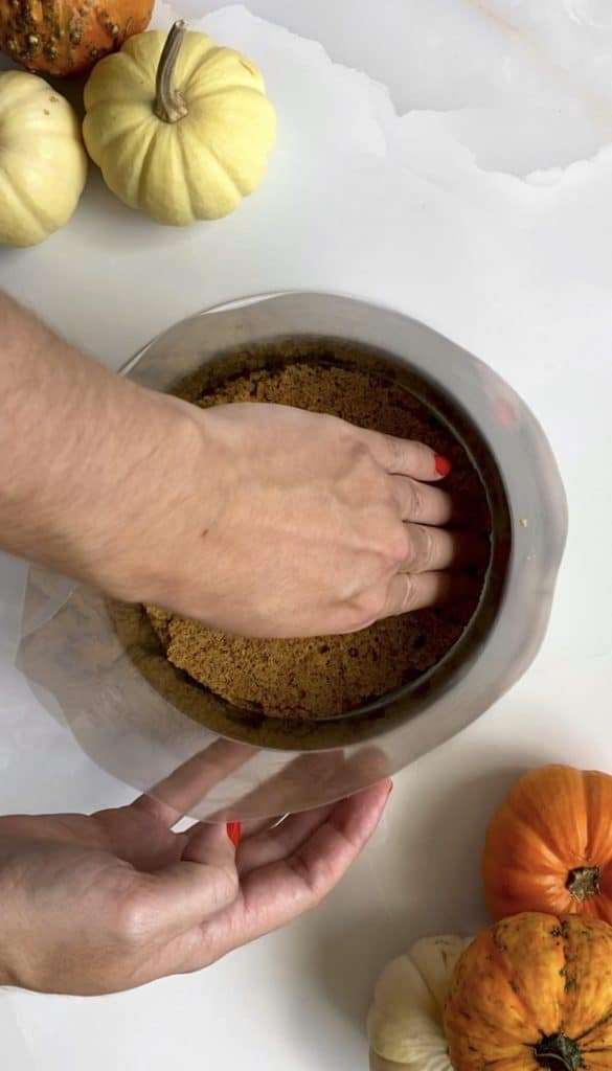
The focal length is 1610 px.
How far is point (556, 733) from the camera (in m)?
0.75
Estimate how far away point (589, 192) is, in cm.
74.8
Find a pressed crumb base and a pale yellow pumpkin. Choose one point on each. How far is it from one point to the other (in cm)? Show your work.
Pressed crumb base: pixel (325, 658), depth ≈ 70.4 cm
Pale yellow pumpkin: pixel (179, 126), depth ≈ 71.7 cm
Gap across the image ≈ 24.4 cm
Depth gap = 71.7 − 70.4 = 1.3 cm
Total distance = √(gap across the image² + depth gap²) = √(24.4² + 1.3²) = 24.4 cm
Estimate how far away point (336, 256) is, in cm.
75.0
